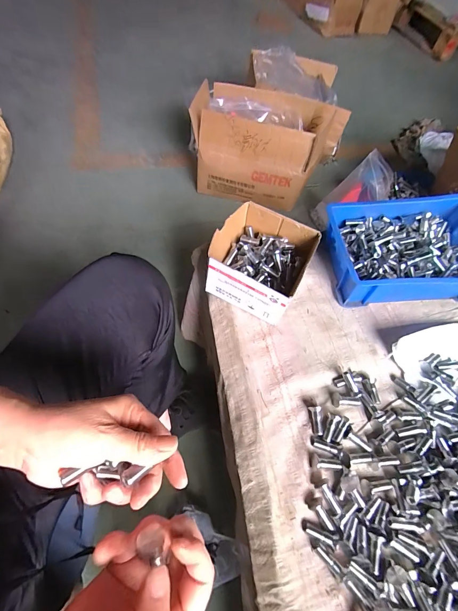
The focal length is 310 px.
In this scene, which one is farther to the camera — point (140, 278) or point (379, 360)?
point (379, 360)

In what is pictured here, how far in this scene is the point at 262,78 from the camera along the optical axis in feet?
3.927

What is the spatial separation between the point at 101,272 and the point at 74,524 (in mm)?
356

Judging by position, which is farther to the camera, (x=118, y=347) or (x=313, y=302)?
(x=313, y=302)

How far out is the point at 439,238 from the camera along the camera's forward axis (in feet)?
1.754

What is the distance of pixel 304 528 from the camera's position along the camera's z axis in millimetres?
344

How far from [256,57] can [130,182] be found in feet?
2.201

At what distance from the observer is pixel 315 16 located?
2089 millimetres

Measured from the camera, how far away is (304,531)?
0.343 m

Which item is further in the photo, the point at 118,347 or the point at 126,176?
the point at 126,176

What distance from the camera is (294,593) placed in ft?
1.030

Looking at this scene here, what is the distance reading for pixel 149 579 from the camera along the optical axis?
0.188 m

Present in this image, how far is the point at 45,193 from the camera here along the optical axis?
1008mm

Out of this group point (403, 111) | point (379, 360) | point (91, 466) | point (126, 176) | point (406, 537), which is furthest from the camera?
point (403, 111)

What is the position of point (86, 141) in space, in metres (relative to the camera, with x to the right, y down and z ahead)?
(-0.589, -0.676, 1.257)

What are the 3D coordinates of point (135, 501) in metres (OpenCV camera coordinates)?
(-0.068, 0.141, 0.221)

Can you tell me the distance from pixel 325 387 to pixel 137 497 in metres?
0.301

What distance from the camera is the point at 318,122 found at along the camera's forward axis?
1082 mm

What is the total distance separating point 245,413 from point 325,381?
12.8 cm

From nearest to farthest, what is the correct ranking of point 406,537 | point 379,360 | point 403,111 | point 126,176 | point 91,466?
point 91,466 → point 406,537 → point 379,360 → point 126,176 → point 403,111

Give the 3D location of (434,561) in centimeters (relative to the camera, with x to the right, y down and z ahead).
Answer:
(22.5, 28.0, 33.4)

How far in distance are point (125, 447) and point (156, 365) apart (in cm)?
22.1

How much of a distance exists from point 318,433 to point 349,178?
0.813m
